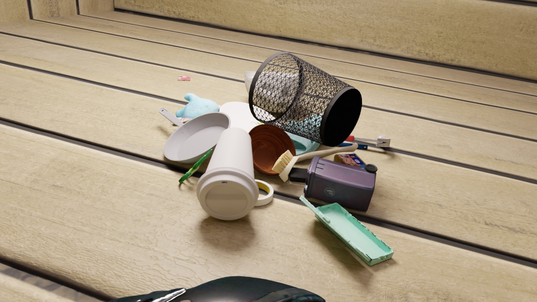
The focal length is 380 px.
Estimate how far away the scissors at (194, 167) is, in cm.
92.9
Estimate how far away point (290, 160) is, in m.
0.989
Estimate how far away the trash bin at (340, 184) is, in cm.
94.2
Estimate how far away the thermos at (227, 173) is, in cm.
87.5
